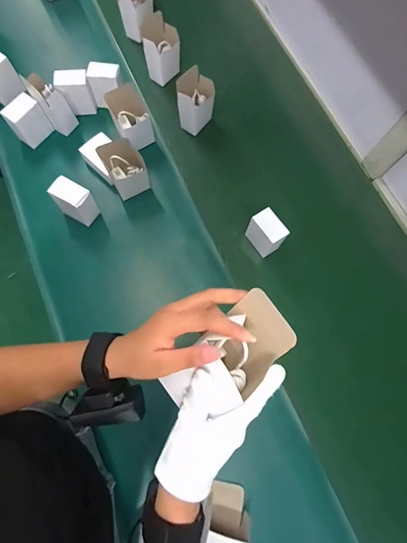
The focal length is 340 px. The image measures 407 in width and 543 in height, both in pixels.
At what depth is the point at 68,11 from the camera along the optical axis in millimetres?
884

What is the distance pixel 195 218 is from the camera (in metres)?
0.69

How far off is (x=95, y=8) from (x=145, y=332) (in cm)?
97.0

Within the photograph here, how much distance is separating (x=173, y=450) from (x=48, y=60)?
1.13 meters

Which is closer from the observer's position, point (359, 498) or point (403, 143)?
point (403, 143)

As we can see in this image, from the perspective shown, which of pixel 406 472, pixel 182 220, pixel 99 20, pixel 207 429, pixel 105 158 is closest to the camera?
pixel 207 429

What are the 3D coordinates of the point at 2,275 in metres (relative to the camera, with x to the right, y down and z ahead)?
(-0.991, 0.009, 1.705)

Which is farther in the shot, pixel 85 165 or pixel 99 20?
pixel 99 20

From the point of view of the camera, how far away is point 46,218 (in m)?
0.70

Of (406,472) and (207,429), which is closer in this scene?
(207,429)

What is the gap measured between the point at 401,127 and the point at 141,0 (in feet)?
2.15

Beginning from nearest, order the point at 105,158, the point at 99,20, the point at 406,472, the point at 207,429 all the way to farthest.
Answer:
the point at 207,429 → the point at 105,158 → the point at 406,472 → the point at 99,20

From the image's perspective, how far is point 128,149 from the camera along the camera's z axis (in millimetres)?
606

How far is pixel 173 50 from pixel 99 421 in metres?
0.76

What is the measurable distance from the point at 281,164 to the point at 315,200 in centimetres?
11.8

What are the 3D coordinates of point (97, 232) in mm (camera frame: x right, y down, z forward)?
(-223, -86, 714)

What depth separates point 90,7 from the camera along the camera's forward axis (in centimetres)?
87.0

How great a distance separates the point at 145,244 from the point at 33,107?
1.161 feet

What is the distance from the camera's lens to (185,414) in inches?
12.95

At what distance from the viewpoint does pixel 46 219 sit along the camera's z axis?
696 millimetres

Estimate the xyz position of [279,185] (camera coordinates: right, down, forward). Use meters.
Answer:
(0.181, -0.207, 0.775)

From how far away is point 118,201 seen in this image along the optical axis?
71.9cm

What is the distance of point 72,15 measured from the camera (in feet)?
2.92
